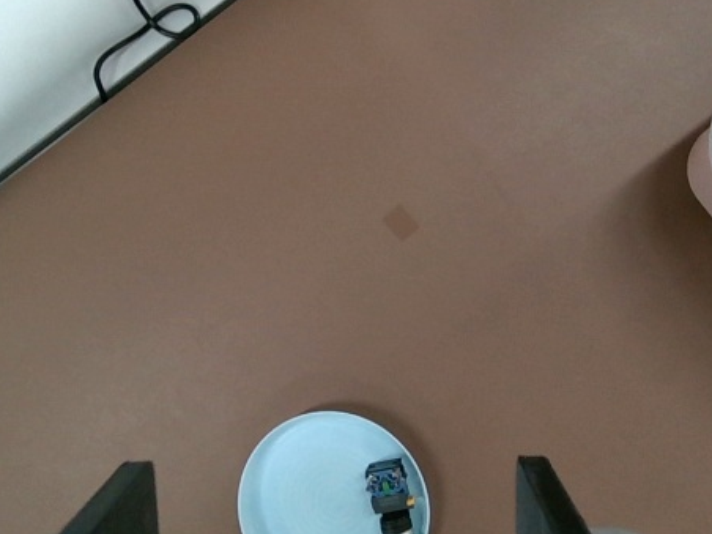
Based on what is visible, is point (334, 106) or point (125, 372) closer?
point (334, 106)

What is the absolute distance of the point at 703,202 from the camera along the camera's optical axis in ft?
1.691

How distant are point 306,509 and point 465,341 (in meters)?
0.227

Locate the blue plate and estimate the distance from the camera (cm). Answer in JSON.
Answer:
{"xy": [287, 509], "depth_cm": 61.0}

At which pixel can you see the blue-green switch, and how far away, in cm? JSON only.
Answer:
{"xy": [393, 496], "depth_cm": 56.7}

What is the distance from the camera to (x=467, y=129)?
57.3 cm

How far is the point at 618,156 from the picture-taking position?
0.548 m

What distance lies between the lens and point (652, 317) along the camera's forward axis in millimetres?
546

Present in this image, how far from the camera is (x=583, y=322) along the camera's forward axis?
21.92 inches

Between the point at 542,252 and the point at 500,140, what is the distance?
0.369ft

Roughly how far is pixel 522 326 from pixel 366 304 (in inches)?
5.85

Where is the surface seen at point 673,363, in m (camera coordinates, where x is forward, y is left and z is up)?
(0.543, -0.287, -0.087)

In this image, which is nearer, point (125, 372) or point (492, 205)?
point (492, 205)

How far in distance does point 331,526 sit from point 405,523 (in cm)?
7.9

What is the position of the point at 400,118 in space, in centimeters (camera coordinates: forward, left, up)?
(58.4, -4.4, 14.4)

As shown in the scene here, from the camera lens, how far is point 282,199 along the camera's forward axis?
0.607 meters

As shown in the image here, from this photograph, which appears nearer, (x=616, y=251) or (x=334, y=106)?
(x=616, y=251)

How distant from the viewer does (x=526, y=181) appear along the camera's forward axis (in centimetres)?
56.3

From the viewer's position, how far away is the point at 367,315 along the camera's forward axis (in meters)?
0.593
